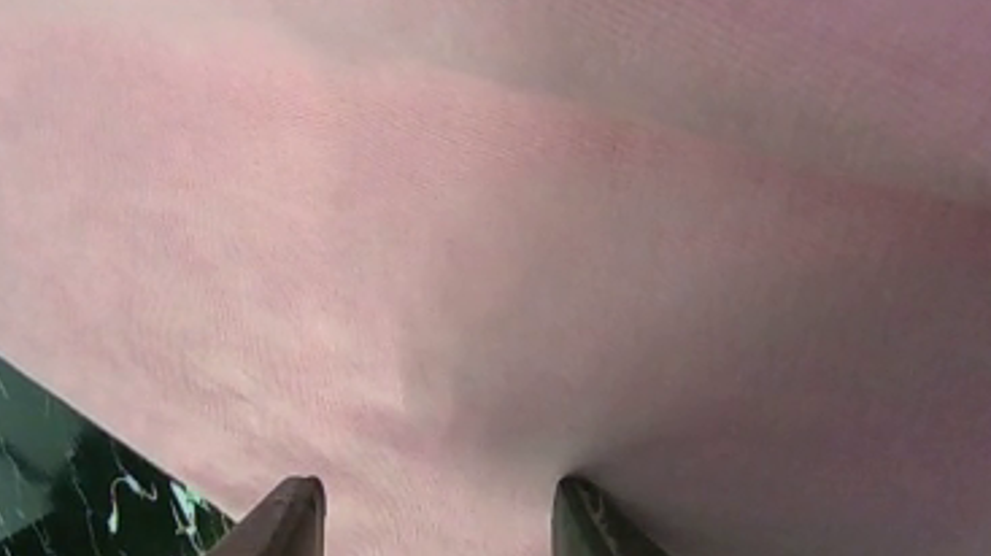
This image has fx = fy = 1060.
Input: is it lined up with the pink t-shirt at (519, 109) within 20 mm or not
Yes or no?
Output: No
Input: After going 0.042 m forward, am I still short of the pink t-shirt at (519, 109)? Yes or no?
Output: No
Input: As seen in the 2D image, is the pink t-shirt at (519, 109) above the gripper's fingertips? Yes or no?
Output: Yes
